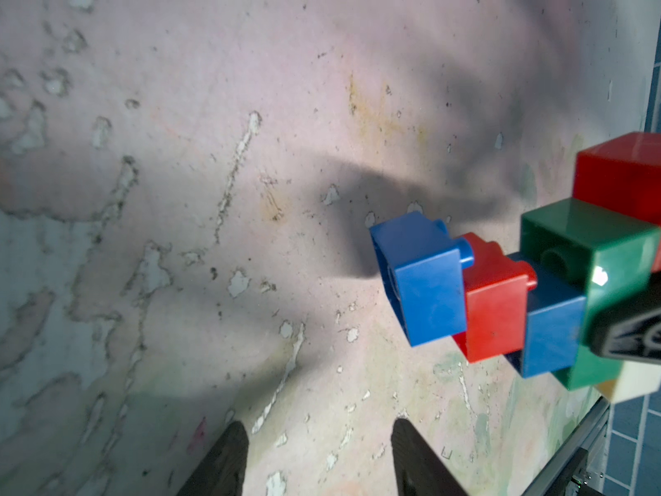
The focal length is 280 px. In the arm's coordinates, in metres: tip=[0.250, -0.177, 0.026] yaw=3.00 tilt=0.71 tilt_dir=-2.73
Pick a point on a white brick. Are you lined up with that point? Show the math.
White brick: pixel (634, 380)
Spot straight below the gripper: (294, 400)
Error right in the picture ~ 0.123 m
Error up in the picture ~ 0.001 m
Picture right, in the arm's axes = (cos(yaw), sin(yaw)) = (cos(3.00), sin(3.00)) = (-0.990, 0.141)
Picture up, in the arm's axes = (-sin(yaw), cos(yaw)) = (-0.141, -0.990)
Move = error right * picture right + error up * picture up = 0.123 * (-0.990, 0.141) + 0.001 * (-0.141, -0.990) = (-0.122, 0.016) m
New position = tip + move = (0.250, -0.177) + (-0.122, 0.016) = (0.128, -0.161) m
Length of the move = sqrt((-0.122)**2 + 0.016**2) = 0.123 m
Lined up (within 0.02 m)? 0.123 >= 0.02, so no
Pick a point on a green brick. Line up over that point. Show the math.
Green brick: pixel (588, 253)
Spot straight below the gripper: (294, 400)
Error right in the picture ~ 0.077 m
Error up in the picture ~ 0.054 m
Picture right, in the arm's axes = (cos(yaw), sin(yaw)) = (cos(3.00), sin(3.00)) = (-0.990, 0.141)
Picture up, in the arm's axes = (-sin(yaw), cos(yaw)) = (-0.141, -0.990)
Move = error right * picture right + error up * picture up = 0.077 * (-0.990, 0.141) + 0.054 * (-0.141, -0.990) = (-0.084, -0.043) m
New position = tip + move = (0.250, -0.177) + (-0.084, -0.043) = (0.166, -0.220) m
Length of the move = sqrt((-0.084)**2 + (-0.043)**2) = 0.094 m
Lined up before moving (within 0.02 m)? 0.094 >= 0.02, so no
